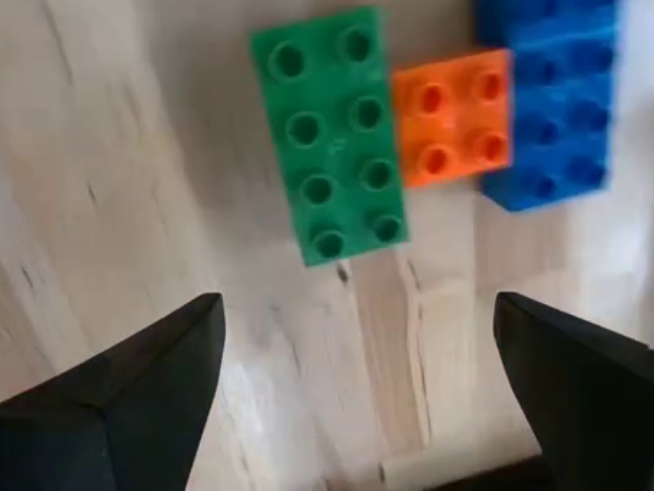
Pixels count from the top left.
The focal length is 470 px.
Input: Homework: in the wrist camera image, how far above or below the gripper axis is the long green studded plastic brick at x=329, y=133? Round it.
Output: 4 cm up.
Input: lateral delta fingertips to the long blue brick at x=554, y=87
Round it.
Output: 6 cm to the right.
Input: How long is a straight line from the fingertips to the small orange square brick at x=452, y=112? Round it.
Output: Approx. 6 cm.
Input: From what the wrist cam shows, up or down to be dead-on the long blue brick at x=554, y=87?
Output: Up.
Input: Say the depth of the long blue brick at x=554, y=87. Round it.
Output: Approx. 13 cm.
